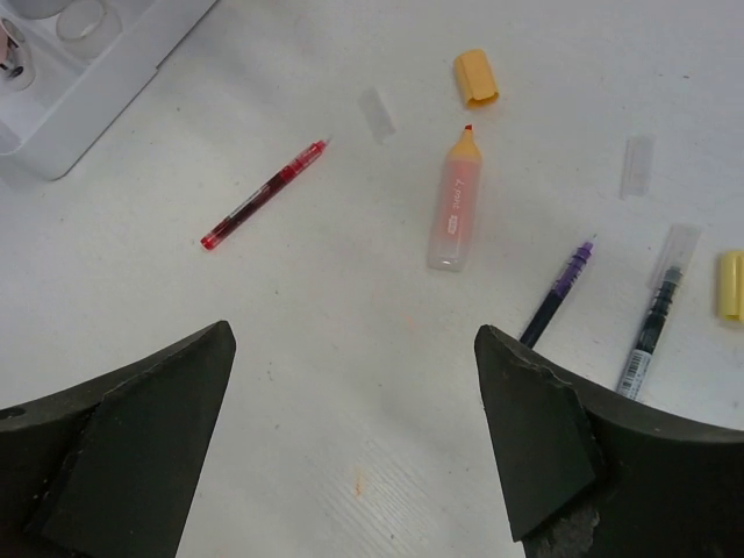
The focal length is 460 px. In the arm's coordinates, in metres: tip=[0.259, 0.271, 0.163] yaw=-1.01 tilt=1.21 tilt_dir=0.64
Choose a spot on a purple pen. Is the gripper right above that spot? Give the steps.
Purple pen: pixel (560, 288)
Going straight down, the gripper lands at: (406, 383)
Error right in the image ≈ 0.095 m
Error up in the image ≈ 0.054 m
Image right, in the arm's axes = (cos(yaw), sin(yaw)) = (cos(-1.01), sin(-1.01)) = (0.532, -0.847)
Image up, in the arm's axes = (-sin(yaw), cos(yaw)) = (0.847, 0.532)
Move = error right · image right + error up · image up = 0.095 · (0.532, -0.847) + 0.054 · (0.847, 0.532) = (0.096, -0.052) m
Target = tip + move = (0.259, 0.271) + (0.096, -0.052) = (0.355, 0.219) m
Distance to move = √(0.096² + (-0.052)²) = 0.109 m
Lined up (within 0.02 m)? 0.109 ≥ 0.02, so no
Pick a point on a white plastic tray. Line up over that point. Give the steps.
White plastic tray: pixel (111, 87)
Going straight down, the gripper lands at: (406, 383)
Error right in the image ≈ -0.233 m
Error up in the image ≈ 0.234 m
Image right, in the arm's axes = (cos(yaw), sin(yaw)) = (cos(-1.01), sin(-1.01)) = (0.532, -0.847)
Image up, in the arm's axes = (-sin(yaw), cos(yaw)) = (0.847, 0.532)
Move = error right · image right + error up · image up = -0.233 · (0.532, -0.847) + 0.234 · (0.847, 0.532) = (0.074, 0.322) m
Target = tip + move = (0.259, 0.271) + (0.074, 0.322) = (0.333, 0.593) m
Distance to move = √(0.074² + 0.322²) = 0.330 m
Already lined up (within 0.02 m)? 0.330 ≥ 0.02, so no
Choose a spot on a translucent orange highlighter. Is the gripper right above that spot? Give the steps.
Translucent orange highlighter: pixel (455, 204)
Going straight down, the gripper lands at: (406, 383)
Error right in the image ≈ 0.036 m
Error up in the image ≈ 0.111 m
Image right, in the arm's axes = (cos(yaw), sin(yaw)) = (cos(-1.01), sin(-1.01)) = (0.532, -0.847)
Image up, in the arm's axes = (-sin(yaw), cos(yaw)) = (0.847, 0.532)
Move = error right · image right + error up · image up = 0.036 · (0.532, -0.847) + 0.111 · (0.847, 0.532) = (0.113, 0.029) m
Target = tip + move = (0.259, 0.271) + (0.113, 0.029) = (0.372, 0.300) m
Distance to move = √(0.113² + 0.029²) = 0.117 m
Lined up (within 0.02 m)? 0.117 ≥ 0.02, so no
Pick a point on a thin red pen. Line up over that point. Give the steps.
Thin red pen: pixel (265, 197)
Going straight down, the gripper lands at: (406, 383)
Error right in the image ≈ -0.099 m
Error up in the image ≈ 0.133 m
Image right, in the arm's axes = (cos(yaw), sin(yaw)) = (cos(-1.01), sin(-1.01)) = (0.532, -0.847)
Image up, in the arm's axes = (-sin(yaw), cos(yaw)) = (0.847, 0.532)
Move = error right · image right + error up · image up = -0.099 · (0.532, -0.847) + 0.133 · (0.847, 0.532) = (0.060, 0.155) m
Target = tip + move = (0.259, 0.271) + (0.060, 0.155) = (0.319, 0.426) m
Distance to move = √(0.060² + 0.155²) = 0.166 m
Already lined up (within 0.02 m)? 0.166 ≥ 0.02, so no
